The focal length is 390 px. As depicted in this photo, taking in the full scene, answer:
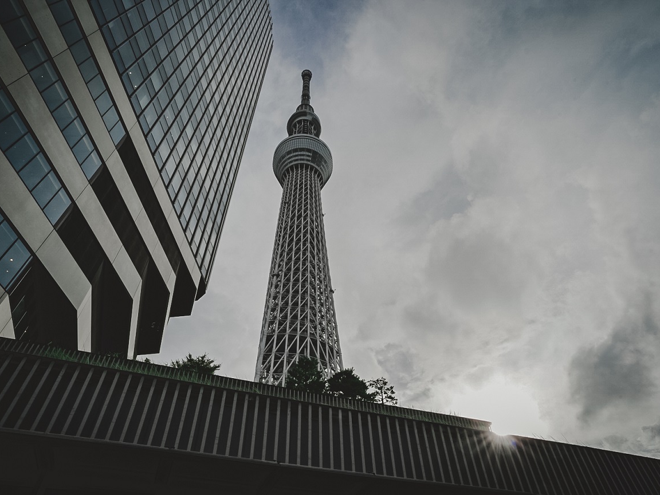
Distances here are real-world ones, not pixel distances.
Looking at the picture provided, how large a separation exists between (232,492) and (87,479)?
317cm

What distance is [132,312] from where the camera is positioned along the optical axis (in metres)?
25.0

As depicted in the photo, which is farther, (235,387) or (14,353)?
(235,387)

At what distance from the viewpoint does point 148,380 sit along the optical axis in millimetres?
9687

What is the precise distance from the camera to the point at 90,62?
20.5 meters

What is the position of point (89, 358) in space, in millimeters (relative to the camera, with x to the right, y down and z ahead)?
(-6449, 2989, 10511)

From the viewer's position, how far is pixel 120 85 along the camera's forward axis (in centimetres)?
2250

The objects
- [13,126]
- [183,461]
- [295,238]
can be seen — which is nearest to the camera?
[183,461]

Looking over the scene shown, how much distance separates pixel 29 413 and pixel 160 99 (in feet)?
75.4

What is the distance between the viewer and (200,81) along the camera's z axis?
31.9 metres

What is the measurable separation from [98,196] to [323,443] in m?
18.5

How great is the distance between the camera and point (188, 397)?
962 cm

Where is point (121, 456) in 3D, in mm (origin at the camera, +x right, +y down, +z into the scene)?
(-4455, 4462, 8366)

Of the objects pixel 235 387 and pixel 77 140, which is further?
pixel 77 140

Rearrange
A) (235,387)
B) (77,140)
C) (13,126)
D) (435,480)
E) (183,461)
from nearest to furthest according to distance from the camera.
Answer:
(183,461) < (435,480) < (235,387) < (13,126) < (77,140)

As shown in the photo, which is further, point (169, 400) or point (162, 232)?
point (162, 232)

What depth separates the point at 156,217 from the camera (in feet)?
84.9

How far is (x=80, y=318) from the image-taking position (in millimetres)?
20888

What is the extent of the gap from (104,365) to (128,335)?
1665 cm

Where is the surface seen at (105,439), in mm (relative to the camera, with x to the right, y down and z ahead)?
(-4662, 3991, 8135)

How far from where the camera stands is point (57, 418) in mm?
8319

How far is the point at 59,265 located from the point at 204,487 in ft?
48.0

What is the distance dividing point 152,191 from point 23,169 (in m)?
8.58
